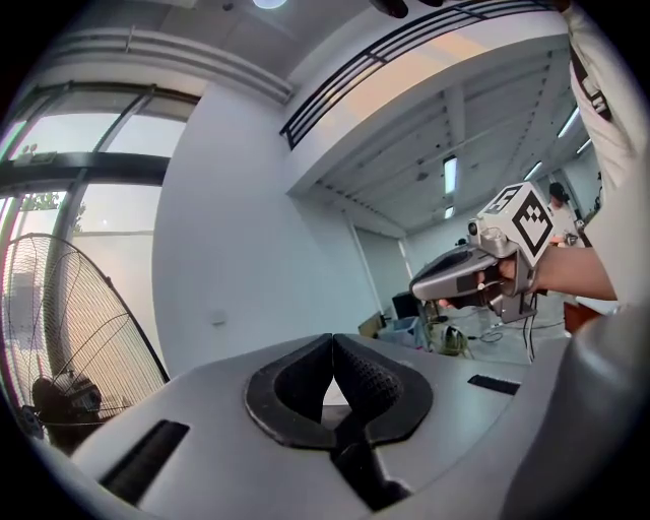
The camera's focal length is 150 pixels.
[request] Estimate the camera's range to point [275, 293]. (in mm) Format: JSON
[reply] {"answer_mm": 1162}
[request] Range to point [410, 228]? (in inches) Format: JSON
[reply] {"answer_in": 192.7}
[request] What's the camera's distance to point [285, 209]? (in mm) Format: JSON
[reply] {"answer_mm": 1573}
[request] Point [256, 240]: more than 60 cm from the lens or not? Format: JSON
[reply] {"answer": true}
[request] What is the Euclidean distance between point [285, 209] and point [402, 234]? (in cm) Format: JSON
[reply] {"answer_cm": 441.4}
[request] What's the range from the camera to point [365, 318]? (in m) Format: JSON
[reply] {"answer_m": 1.900}
